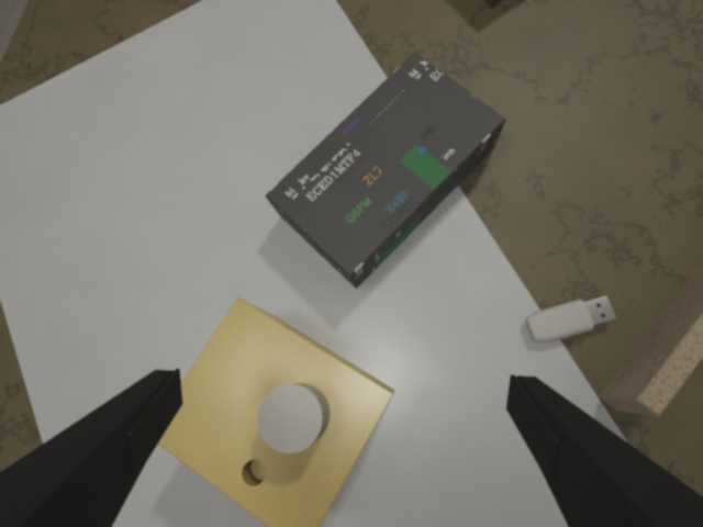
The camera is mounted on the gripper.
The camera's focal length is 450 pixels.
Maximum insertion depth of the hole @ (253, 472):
1.1 cm
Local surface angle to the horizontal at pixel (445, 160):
0 degrees
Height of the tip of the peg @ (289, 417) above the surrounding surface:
1.8 cm
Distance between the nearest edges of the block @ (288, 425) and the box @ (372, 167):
3.4 cm
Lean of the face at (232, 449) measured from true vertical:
90 degrees
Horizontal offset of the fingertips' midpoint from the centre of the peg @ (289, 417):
2.5 cm
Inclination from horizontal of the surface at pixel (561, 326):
2 degrees
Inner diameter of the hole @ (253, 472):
1.0 cm
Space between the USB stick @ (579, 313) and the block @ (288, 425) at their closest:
7.3 cm
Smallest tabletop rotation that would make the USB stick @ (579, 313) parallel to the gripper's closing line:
16 degrees
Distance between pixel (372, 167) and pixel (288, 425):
12.9 cm
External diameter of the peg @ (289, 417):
2.3 cm
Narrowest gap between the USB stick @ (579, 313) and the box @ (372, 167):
7.3 cm
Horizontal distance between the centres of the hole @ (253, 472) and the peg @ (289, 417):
2.8 cm
